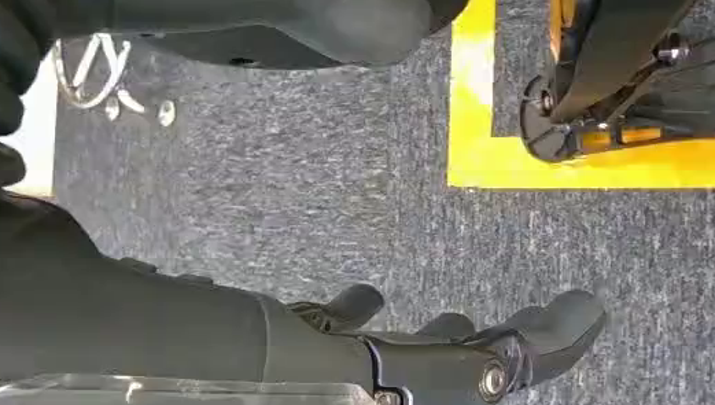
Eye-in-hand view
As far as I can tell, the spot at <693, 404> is 21.1 inches from the camera.
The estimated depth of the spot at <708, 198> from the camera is 21.1 inches.
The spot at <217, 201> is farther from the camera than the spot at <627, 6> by 30.8 inches.
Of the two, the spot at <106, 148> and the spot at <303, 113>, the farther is the spot at <106, 148>.
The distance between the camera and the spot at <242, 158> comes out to 40.5 inches.
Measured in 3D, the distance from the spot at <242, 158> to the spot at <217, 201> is 3.7 inches.
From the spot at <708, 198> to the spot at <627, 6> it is 13.2 inches.
